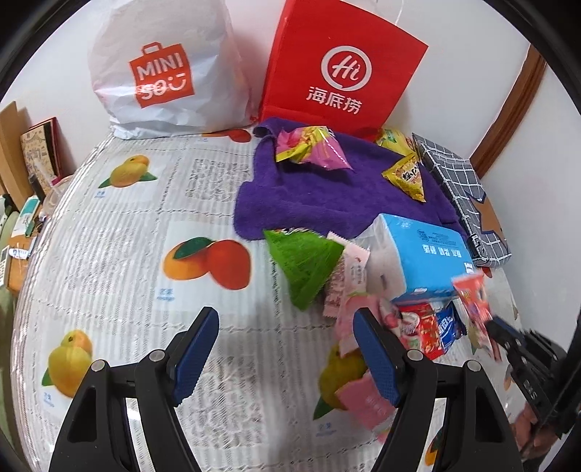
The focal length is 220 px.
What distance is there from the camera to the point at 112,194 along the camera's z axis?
0.666 ft

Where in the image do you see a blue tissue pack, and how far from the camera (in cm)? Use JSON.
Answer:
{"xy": [425, 254], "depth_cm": 19.1}

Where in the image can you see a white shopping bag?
(163, 69)

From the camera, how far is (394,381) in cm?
6.3

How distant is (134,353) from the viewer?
133mm

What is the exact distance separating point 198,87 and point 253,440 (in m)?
0.388

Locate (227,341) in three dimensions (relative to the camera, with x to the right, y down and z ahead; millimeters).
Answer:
(-46, 71, 162)

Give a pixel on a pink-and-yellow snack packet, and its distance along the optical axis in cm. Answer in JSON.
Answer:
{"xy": [309, 147], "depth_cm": 25.8}

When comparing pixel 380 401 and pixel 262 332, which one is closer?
pixel 380 401

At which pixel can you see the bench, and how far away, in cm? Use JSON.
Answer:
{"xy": [120, 254], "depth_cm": 17.2}

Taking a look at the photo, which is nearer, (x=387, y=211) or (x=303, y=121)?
(x=387, y=211)

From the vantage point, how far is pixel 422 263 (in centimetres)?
18.5

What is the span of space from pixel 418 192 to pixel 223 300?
355mm

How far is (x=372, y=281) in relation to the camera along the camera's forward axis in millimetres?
216

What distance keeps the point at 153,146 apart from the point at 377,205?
34.5 cm

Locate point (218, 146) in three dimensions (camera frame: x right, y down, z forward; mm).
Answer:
(-100, -156, 293)

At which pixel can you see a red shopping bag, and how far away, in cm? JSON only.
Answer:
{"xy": [341, 69], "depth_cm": 25.5}

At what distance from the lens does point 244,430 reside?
0.124 metres

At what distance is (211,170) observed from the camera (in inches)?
10.30

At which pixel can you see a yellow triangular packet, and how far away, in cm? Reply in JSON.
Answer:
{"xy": [407, 176], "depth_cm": 32.9}

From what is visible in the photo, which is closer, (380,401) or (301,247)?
(380,401)

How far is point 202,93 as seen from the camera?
9.28 inches

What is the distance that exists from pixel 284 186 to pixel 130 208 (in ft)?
0.601
